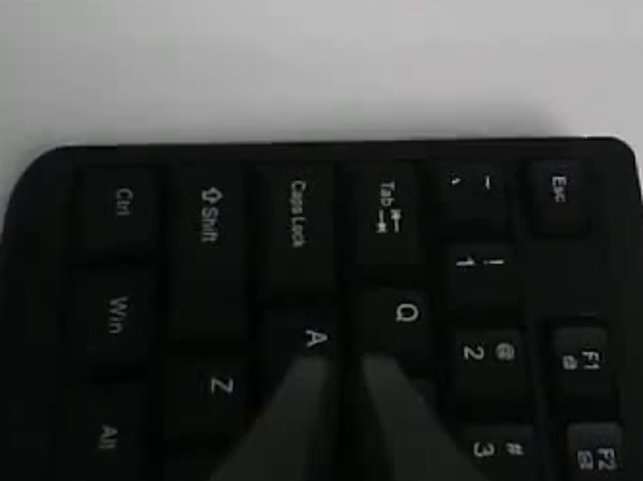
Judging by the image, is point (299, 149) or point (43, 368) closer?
point (43, 368)

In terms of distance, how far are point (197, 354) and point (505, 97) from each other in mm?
104

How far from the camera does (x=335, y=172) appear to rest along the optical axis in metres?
0.210

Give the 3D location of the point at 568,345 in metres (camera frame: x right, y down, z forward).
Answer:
(0.050, 0.021, 0.194)

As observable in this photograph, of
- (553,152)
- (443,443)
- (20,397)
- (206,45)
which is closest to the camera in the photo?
(443,443)

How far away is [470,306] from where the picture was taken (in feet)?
0.648

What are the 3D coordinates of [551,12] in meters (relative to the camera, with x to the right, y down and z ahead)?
(0.061, -0.060, 0.249)

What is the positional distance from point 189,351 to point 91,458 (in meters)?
0.028

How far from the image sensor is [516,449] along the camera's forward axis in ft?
0.612

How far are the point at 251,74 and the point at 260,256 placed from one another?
58 mm

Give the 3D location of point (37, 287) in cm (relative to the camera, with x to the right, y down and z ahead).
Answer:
(-6.0, 1.0, 20.1)

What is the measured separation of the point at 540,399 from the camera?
0.193 m

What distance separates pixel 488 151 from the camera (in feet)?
0.704

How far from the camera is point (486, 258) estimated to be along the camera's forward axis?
0.201 meters

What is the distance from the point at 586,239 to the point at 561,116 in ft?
0.143

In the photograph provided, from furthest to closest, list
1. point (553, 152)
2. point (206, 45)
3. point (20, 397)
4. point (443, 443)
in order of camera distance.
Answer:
point (206, 45)
point (553, 152)
point (20, 397)
point (443, 443)

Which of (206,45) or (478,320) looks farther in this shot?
(206,45)

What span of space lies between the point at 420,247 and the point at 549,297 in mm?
29

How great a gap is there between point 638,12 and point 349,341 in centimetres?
12.5

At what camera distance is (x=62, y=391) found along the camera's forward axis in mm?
191

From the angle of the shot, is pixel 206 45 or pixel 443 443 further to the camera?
pixel 206 45

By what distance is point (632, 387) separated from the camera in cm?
19.4

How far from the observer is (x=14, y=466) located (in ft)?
0.614
